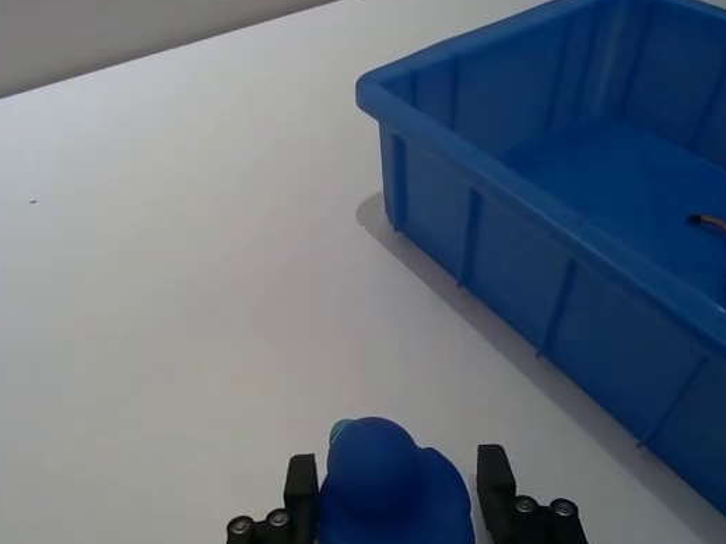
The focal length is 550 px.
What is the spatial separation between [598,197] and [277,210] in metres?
0.156

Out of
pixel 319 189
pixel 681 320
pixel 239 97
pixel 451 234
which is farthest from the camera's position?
pixel 239 97

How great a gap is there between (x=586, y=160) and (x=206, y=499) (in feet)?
0.792

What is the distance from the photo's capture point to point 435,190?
0.215m

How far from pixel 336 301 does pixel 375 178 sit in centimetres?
8.9

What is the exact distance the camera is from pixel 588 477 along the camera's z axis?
17.2cm

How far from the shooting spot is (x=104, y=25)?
402 millimetres

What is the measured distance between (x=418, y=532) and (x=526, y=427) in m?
0.055

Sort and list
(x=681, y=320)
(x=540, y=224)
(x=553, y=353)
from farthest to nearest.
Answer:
(x=553, y=353) → (x=540, y=224) → (x=681, y=320)

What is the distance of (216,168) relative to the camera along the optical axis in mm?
304

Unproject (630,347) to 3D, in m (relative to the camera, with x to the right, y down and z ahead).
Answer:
(0.081, 0.023, 0.164)

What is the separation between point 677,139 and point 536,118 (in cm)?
7.6

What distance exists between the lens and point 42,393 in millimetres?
203

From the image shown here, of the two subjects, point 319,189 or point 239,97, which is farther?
point 239,97

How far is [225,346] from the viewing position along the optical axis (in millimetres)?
215

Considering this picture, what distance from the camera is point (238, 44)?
424mm

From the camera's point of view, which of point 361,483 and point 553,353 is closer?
point 361,483

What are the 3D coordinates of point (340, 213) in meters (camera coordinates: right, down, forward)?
(-0.011, -0.029, 0.271)

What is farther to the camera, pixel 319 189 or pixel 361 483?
pixel 319 189

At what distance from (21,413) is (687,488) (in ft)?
0.747

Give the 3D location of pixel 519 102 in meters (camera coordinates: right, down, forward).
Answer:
(0.078, -0.084, 0.275)

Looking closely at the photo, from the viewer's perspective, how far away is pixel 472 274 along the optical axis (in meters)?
0.222

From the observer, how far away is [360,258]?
0.812 feet
